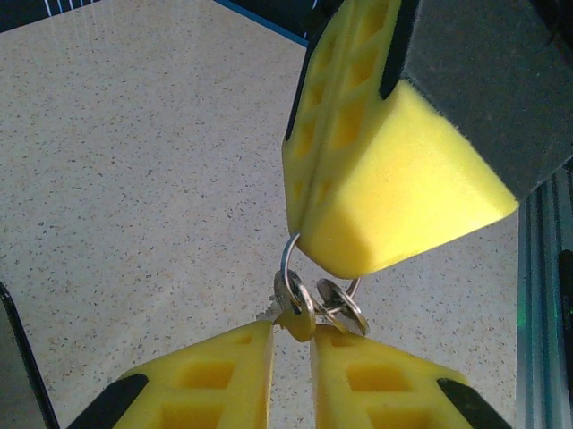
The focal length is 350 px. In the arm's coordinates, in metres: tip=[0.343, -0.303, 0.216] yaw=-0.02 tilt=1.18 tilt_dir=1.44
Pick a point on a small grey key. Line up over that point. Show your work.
Small grey key: at (335, 297)
Where the gripper would land: (291, 341)
Error right in the picture ≈ 0.005 m
Error up in the picture ≈ 0.003 m
Picture right, in the arm's axes = (cos(yaw), sin(yaw)) = (cos(-0.02), sin(-0.02)) = (1.000, -0.020)
Picture up, in the arm's axes = (-sin(yaw), cos(yaw)) = (0.020, 1.000)
Move = error right × picture right + error up × picture up = 0.005 × (1.000, -0.020) + 0.003 × (0.020, 1.000) = (0.005, 0.003) m
Goal = tip + move = (0.343, -0.303) + (0.005, 0.003) = (0.348, -0.300) m
Distance to move = √(0.005² + 0.003²) = 0.006 m
Lined up before the move (within 0.02 m)? 0.006 < 0.02, so yes
